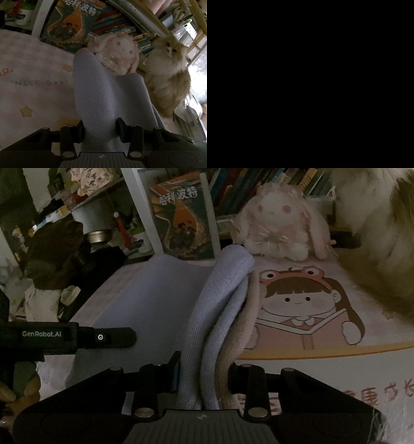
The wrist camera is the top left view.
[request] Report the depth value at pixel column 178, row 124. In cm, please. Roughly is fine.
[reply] 53 cm from the camera.
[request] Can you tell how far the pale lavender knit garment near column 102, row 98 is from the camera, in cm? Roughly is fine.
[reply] Close to 13 cm.
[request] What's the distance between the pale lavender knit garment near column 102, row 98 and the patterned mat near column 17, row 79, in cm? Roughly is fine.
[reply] I get 22 cm.
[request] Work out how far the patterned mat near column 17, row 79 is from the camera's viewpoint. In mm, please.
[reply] Estimated at 214 mm.
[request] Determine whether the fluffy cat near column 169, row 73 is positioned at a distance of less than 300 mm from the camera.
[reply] No.
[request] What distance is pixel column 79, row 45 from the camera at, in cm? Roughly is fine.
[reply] Estimated at 41 cm.
